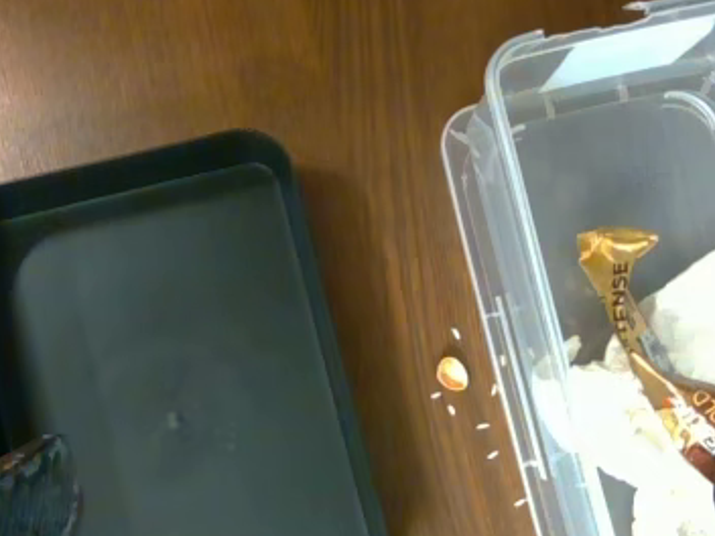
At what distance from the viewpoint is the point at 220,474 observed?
362mm

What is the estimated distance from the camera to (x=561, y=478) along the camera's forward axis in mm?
366

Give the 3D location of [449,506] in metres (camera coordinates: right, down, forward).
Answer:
(0.052, 0.132, 0.369)

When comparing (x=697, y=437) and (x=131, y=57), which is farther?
(x=131, y=57)

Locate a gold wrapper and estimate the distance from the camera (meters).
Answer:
[622, 299], 0.355 meters

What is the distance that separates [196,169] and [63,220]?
7.5 centimetres

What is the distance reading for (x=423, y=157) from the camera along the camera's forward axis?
0.378 m

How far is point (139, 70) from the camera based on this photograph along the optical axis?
1.220 feet

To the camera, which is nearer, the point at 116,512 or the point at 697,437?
the point at 697,437

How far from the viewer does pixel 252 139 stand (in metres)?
0.343

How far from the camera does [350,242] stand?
1.227 ft

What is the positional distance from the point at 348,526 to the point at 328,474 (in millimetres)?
30

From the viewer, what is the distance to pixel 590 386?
344mm

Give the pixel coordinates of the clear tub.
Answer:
(565,72)

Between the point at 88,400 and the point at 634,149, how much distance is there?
1.116 feet

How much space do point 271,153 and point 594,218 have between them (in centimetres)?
19.1

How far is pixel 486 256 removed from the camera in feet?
1.230

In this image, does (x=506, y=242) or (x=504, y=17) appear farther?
(x=504, y=17)

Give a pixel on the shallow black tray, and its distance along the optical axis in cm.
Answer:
(139,396), 36.2 cm

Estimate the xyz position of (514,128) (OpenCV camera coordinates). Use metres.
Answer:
(0.093, -0.082, 0.379)
